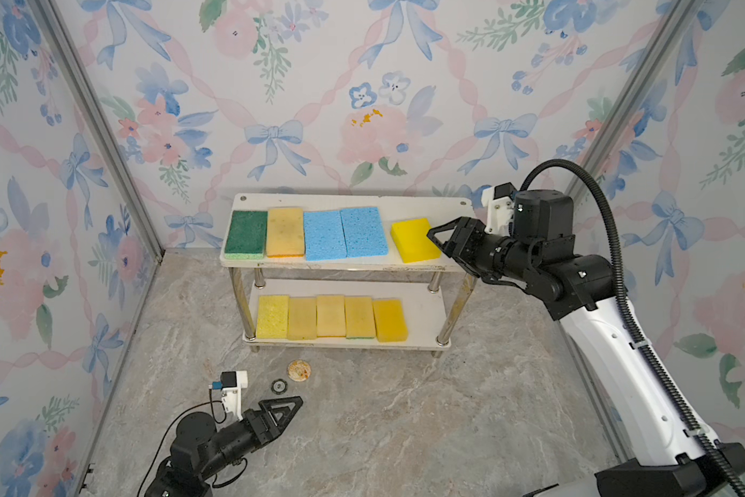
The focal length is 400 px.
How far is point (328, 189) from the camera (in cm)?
110.2
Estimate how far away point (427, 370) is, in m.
0.979
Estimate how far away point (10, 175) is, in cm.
67.8
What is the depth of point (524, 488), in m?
0.811
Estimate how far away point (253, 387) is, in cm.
94.8
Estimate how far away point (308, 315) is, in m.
0.982
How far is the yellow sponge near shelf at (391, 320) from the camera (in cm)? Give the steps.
Edge pixels: (391, 297), (391, 342)
Actual span ≈ 11.4 cm
Span in pixels = 342 − 297 = 45 px
Depth = focal length × actual span ÷ span in pixels = 400 × 11.4 ÷ 45 = 101.3 cm
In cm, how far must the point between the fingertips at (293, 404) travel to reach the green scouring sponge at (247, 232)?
33.3
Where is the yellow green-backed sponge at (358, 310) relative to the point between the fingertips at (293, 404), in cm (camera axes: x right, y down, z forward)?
14.1, -16.7, 23.7
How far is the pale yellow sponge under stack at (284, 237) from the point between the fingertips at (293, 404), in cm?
31.3
